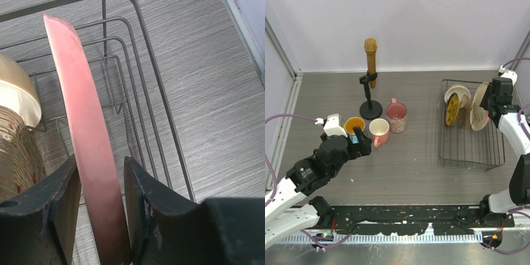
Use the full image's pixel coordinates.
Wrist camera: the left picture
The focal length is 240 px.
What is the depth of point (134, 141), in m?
0.31
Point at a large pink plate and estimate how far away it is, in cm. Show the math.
Location: (83, 110)
Edges: (72, 142), (108, 134)
Size in the image = √((108 - 72)² + (142 - 134)²) = 37 px
Real size ≈ 1.5 cm
Depth = focal length × real size / size in the image = 240 × 1.5 / 37 = 9.7 cm
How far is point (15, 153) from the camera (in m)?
0.20
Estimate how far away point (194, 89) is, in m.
0.31
